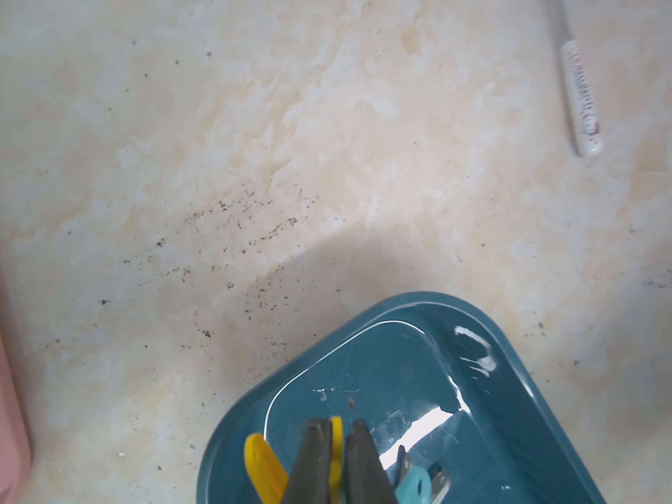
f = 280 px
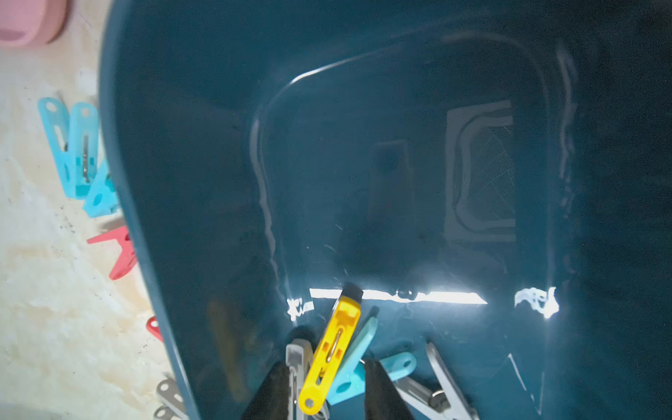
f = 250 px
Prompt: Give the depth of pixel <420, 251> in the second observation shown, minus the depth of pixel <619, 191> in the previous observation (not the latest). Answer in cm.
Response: -9.1 cm.

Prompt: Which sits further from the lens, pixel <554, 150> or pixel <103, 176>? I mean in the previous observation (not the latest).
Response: Pixel <554, 150>.

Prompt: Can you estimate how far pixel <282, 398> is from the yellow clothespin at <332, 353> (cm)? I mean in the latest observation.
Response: 5.8 cm.

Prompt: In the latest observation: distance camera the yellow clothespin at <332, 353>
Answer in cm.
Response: 12.8 cm.

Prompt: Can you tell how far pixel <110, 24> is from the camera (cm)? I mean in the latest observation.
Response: 6.2 cm.

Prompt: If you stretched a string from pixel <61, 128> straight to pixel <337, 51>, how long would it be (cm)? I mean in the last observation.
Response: 18.9 cm.

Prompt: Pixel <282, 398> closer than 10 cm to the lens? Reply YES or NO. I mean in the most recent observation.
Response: YES.

